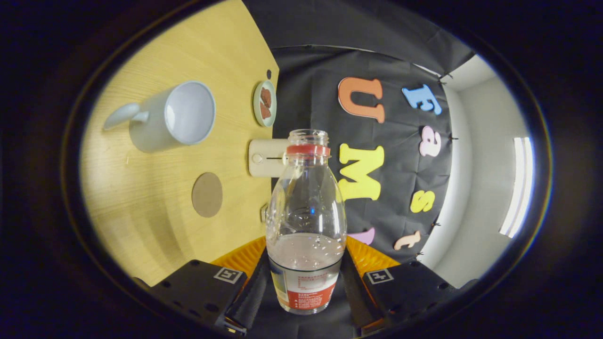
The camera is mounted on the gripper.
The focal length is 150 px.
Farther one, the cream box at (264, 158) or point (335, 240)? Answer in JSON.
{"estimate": "cream box at (264, 158)"}
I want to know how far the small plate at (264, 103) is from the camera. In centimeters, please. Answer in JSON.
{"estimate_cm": 52.7}
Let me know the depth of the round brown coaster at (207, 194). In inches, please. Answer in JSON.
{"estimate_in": 10.8}
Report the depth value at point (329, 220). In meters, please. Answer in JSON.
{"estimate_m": 0.096}
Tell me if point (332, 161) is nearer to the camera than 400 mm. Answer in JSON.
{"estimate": false}
